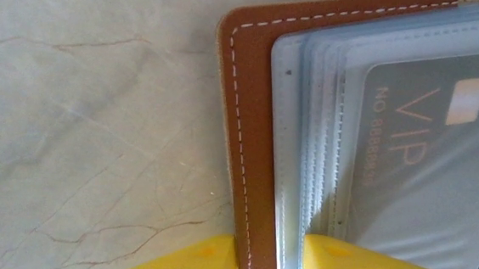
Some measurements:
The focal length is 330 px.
Is the grey credit card left or right of the gripper, and by how much? -> Right by 0.044 m
To get my fingers lined up with the brown cover at pixel (250, 30), which way and how far do I move sideways? -> Left by 0.004 m
Gripper-frame vertical error to the grey credit card? -> Up by 0.036 m
how far is the brown cover at pixel (250, 30) off the gripper line vertically in the hand cam -> Up by 0.060 m
From the fingertips, how far forward (along the gripper axis) is the grey credit card? -> Roughly 0.007 m
